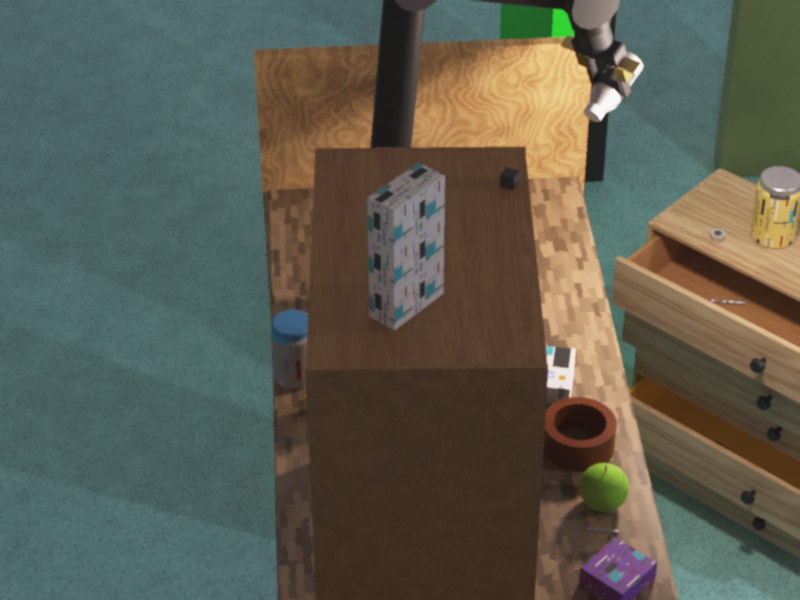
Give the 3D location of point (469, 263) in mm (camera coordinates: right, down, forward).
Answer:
(81, -42, 2211)

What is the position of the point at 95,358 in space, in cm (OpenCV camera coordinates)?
(-67.7, 13.0, 422.2)

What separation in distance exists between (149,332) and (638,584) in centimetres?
200.4

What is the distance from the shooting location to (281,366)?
281.4 centimetres

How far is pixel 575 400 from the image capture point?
2.751 metres

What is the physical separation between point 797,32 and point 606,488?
7.114 ft

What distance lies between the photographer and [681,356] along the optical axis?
11.793 feet

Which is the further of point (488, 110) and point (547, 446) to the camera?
point (488, 110)

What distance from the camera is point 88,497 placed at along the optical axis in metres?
3.890

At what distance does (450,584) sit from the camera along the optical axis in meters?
2.290

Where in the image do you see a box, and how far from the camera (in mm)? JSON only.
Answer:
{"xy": [618, 571], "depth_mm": 2521}

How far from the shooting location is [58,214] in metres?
4.632

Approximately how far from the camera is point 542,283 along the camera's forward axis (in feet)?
9.957

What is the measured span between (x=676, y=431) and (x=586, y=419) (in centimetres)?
98.3

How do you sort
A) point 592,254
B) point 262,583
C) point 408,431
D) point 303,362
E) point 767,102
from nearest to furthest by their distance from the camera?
point 408,431 < point 303,362 < point 592,254 < point 262,583 < point 767,102

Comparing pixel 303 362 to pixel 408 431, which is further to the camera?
pixel 303 362

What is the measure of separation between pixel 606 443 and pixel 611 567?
8.80 inches

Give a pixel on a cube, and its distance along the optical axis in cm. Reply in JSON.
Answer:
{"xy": [509, 178], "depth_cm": 231.1}

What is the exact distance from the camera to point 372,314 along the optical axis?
2.130 meters
